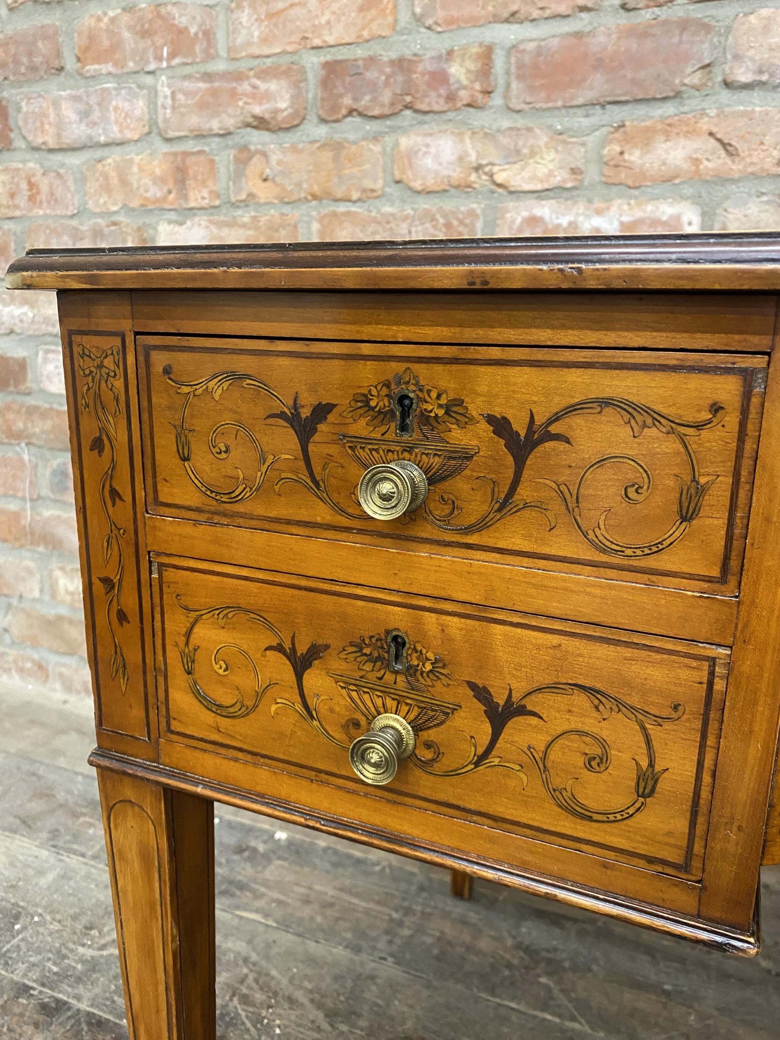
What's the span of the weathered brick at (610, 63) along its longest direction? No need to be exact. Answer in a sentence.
Along its longest axis, the weathered brick at (610, 63) measures 19 centimeters.

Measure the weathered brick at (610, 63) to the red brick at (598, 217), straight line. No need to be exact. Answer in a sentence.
Measured point to point, the weathered brick at (610, 63) and the red brick at (598, 217) are 14 centimeters apart.

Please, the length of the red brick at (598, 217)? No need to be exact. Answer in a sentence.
Tip to tip, the red brick at (598, 217) measures about 20 centimeters.

